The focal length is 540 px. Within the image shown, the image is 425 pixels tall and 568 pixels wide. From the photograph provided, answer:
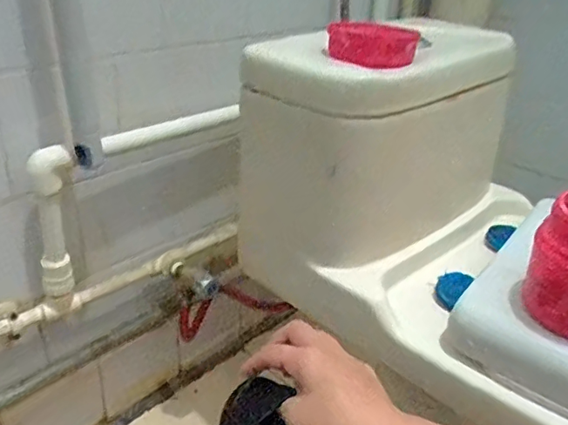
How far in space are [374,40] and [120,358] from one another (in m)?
0.66

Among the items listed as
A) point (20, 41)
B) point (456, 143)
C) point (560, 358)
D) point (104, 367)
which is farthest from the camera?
point (104, 367)

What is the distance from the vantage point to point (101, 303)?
0.82 metres

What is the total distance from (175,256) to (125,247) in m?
0.08

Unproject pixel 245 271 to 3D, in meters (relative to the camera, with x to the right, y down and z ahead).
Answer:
(-0.052, 0.079, 0.720)

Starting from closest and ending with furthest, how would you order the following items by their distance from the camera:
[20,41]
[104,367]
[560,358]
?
[560,358] < [20,41] < [104,367]

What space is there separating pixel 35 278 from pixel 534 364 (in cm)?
59.9

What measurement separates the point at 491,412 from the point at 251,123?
0.38 metres

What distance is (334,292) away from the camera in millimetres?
596

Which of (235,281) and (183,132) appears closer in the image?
(183,132)

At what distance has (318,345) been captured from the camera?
405 millimetres

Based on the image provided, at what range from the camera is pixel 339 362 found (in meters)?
0.40

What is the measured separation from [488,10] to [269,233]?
0.70 metres

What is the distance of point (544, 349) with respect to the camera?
0.47m

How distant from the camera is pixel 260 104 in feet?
1.92

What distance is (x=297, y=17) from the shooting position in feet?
3.18

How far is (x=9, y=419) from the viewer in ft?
2.53

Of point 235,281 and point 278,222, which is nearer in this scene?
point 278,222

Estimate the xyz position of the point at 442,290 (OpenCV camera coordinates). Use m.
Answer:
(0.173, 0.085, 0.587)

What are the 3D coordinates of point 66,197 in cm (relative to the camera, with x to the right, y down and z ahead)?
(-27.4, -1.9, 67.8)

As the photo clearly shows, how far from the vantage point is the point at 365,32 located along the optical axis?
55.3 centimetres

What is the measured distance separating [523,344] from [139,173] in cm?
50.4

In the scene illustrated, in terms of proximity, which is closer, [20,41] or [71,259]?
[20,41]
